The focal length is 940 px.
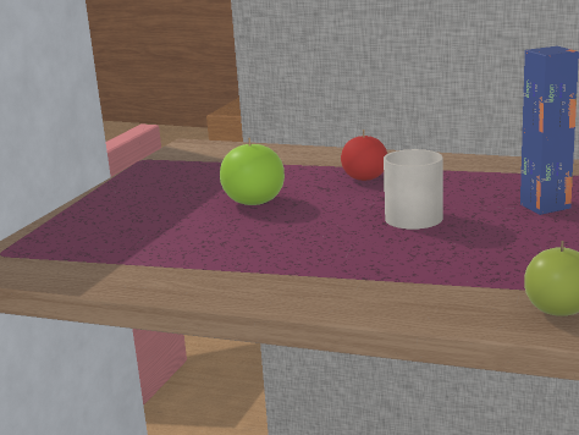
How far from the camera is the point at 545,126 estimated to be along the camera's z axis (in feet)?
3.484

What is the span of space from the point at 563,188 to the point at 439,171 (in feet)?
0.518

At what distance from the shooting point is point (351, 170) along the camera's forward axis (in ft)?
4.069

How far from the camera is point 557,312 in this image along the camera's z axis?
0.832 metres

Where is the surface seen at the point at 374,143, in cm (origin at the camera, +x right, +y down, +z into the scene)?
(11.2, -9.8, 123.6)

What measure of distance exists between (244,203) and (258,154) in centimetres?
6.5

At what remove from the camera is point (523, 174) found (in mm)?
1117

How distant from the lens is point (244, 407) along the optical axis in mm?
2528

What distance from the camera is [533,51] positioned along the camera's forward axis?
3.464 ft

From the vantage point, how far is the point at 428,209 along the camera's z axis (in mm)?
1076

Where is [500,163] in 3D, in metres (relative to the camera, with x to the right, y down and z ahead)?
(0.295, -0.077, 1.300)

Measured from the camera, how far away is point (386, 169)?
3.543 feet

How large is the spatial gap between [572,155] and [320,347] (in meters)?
0.417

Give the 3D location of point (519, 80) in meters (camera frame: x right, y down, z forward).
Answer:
(0.385, -0.230, 1.551)

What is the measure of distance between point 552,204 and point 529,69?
0.163m

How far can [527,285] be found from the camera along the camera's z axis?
2.775ft
